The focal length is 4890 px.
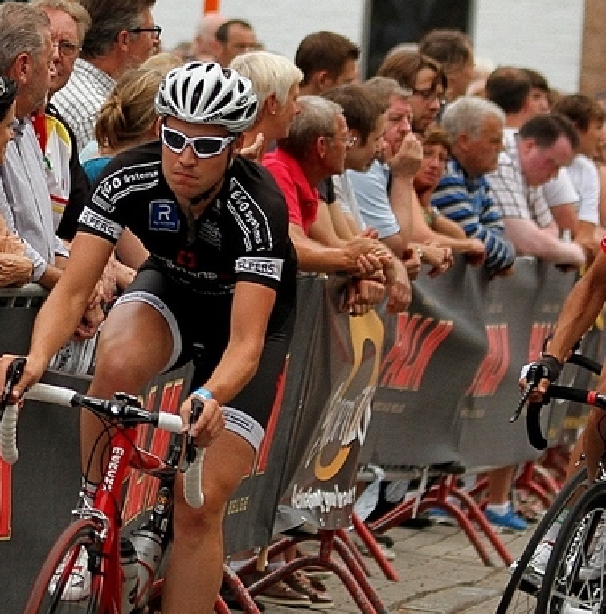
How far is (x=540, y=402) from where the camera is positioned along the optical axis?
1638cm

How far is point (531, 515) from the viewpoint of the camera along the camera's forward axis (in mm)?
27773

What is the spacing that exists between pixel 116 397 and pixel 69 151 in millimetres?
5162

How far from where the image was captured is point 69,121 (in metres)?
19.9

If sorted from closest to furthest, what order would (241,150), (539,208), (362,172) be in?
1. (241,150)
2. (362,172)
3. (539,208)

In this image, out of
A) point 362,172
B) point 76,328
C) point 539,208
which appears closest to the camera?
point 76,328

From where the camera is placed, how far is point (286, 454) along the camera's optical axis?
19529 millimetres

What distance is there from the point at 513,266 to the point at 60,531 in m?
10.1

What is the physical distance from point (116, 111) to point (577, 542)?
11.1 ft

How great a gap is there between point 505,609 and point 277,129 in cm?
260

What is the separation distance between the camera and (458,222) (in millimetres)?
25216

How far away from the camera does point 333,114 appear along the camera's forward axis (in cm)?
1952

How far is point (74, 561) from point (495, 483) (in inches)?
556

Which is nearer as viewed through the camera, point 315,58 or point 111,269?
point 111,269

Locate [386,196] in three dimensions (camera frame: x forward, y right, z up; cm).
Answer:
(2308, 39, 52)

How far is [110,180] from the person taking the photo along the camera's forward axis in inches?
550

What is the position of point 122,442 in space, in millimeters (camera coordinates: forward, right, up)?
(13262, -488, -368)

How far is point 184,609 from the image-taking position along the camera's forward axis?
13881 mm

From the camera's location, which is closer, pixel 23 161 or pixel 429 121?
pixel 23 161

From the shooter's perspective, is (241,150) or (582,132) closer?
(241,150)

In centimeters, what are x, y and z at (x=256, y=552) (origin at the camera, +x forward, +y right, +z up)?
(2017, -19, -101)

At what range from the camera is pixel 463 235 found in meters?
25.0

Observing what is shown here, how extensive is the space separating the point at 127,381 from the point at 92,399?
145 cm
